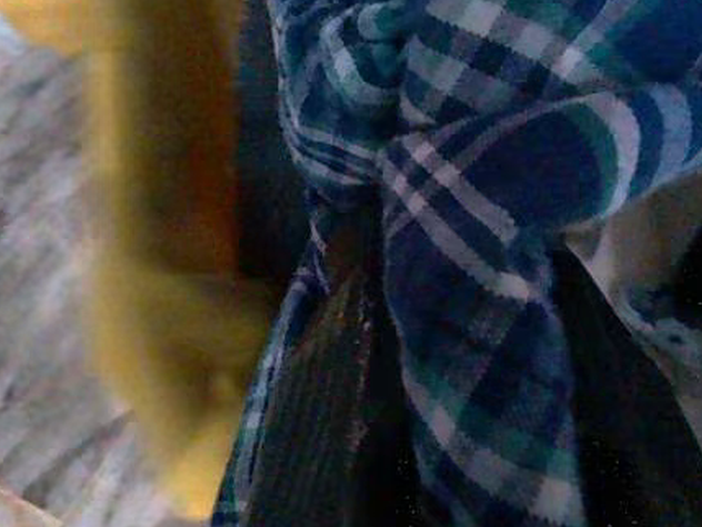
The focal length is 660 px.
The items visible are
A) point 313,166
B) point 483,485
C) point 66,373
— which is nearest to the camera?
point 483,485

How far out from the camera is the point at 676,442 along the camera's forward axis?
0.061m

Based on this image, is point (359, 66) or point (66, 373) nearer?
point (359, 66)

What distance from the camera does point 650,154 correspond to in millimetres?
61

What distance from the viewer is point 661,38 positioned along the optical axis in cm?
6.2

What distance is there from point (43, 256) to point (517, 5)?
39.29 inches

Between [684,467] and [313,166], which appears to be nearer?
[684,467]

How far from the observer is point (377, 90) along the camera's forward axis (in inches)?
3.01

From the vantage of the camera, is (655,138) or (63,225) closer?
(655,138)

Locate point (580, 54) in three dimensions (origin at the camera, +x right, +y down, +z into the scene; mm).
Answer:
(23, -21, 63)

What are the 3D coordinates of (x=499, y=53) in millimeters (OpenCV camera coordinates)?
(15, -21, 65)

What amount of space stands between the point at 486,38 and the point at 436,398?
0.036 meters

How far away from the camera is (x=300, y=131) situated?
0.292 ft

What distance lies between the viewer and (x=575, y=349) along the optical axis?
0.061 meters

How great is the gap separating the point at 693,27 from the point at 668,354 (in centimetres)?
88.3

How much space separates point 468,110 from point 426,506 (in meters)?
0.038

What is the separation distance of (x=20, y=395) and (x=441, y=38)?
2.950ft

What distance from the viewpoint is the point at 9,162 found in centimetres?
105.0

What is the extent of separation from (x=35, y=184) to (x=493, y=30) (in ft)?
3.557

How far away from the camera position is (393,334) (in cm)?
6.4

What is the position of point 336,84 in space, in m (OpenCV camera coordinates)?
(-0.002, -0.022, 0.081)

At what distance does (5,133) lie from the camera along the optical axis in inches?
42.67

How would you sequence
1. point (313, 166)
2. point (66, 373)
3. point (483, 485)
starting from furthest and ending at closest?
point (66, 373), point (313, 166), point (483, 485)
